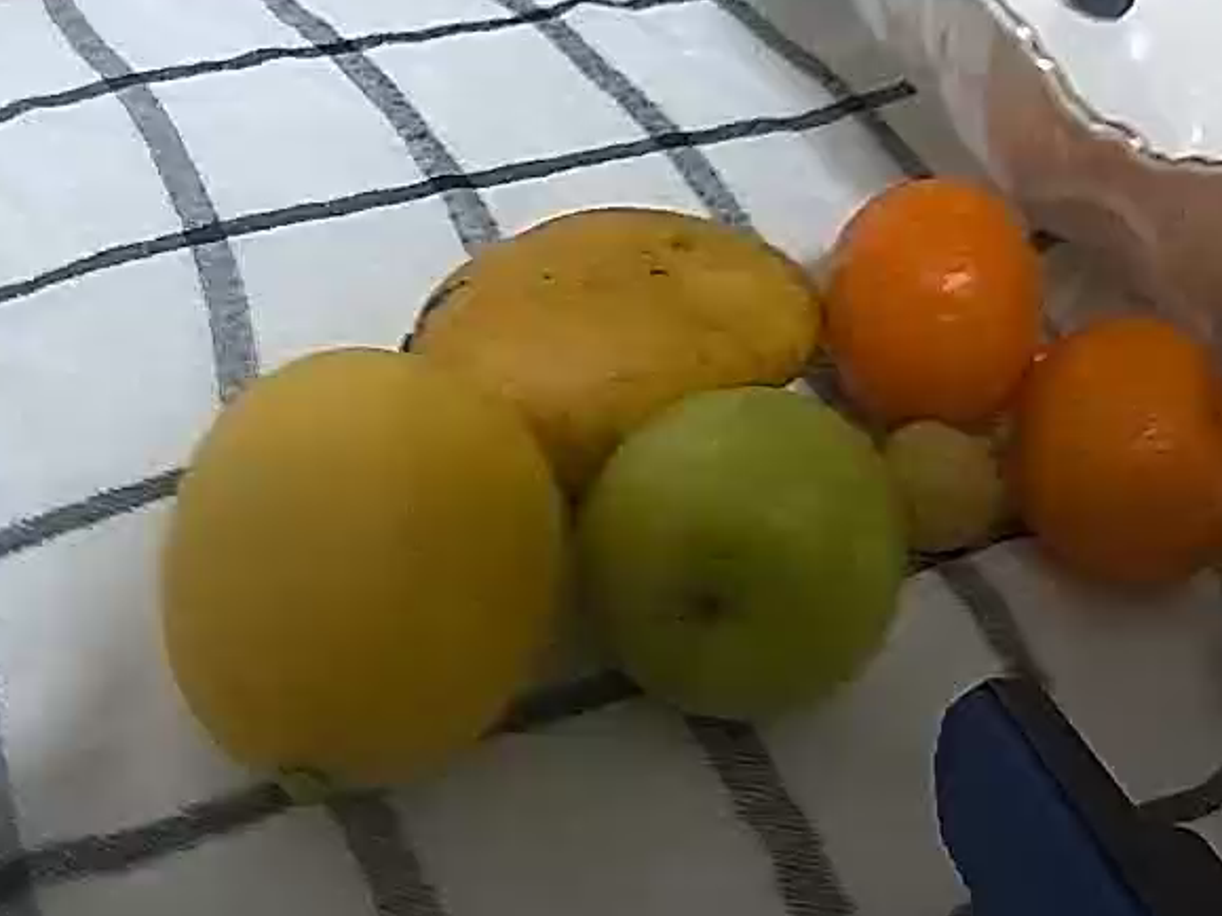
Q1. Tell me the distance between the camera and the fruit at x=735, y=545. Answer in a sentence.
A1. The depth at the fruit at x=735, y=545 is 169 millimetres.

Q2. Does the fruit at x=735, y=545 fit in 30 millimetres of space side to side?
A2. no

